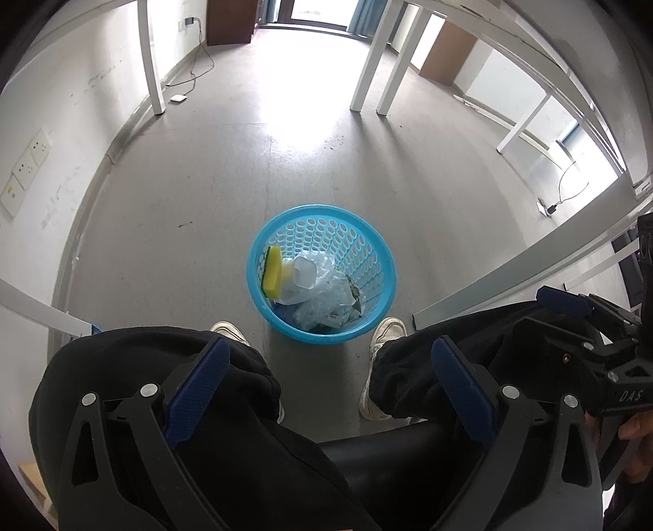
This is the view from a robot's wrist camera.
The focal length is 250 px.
How far back from the lens is the dark wrapper at (354, 295) in centimeters? A rough figure will do. Number only. -> 51
Checking: how far is the point at (118, 248) from the yellow sponge at (272, 271) in centimeters? A rough figure will do. Number only. -> 59
Estimate depth: the blue perforated trash basket at (376, 253). Measure in centimeters. A rough figure will do. Number only. -> 50
The blue perforated trash basket at (376, 253) is how far from the white plastic cup at (304, 271) in centimeters? A rough figure will do. Number only. -> 15
